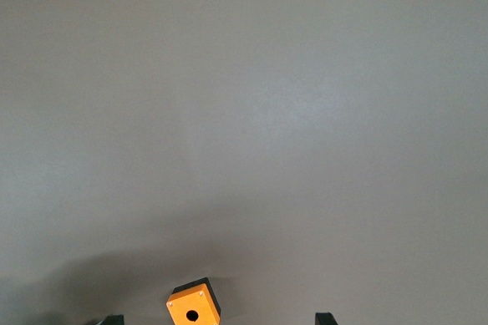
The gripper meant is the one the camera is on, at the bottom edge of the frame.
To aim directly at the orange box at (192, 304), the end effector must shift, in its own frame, down.
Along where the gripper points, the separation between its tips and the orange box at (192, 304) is 39 centimeters.
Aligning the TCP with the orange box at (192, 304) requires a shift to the left.
